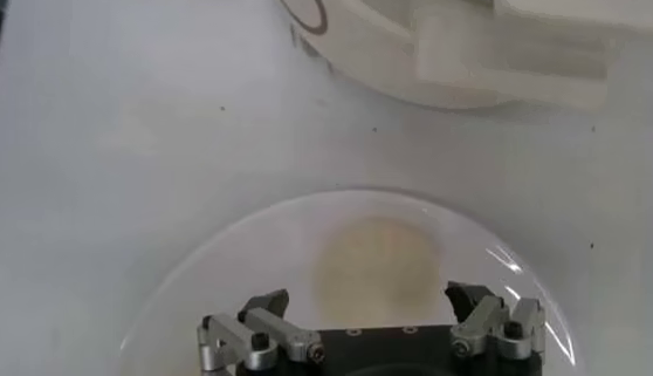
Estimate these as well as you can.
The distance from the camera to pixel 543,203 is 10.7 inches.
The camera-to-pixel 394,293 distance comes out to 10.3 inches.
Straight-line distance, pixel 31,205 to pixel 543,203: 14.0 inches.
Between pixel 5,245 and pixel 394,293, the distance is 10.3 inches.
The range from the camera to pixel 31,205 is 10.6 inches.
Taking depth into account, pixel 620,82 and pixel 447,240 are 7.4 inches apart.
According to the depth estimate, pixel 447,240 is 10.5 inches from the camera.
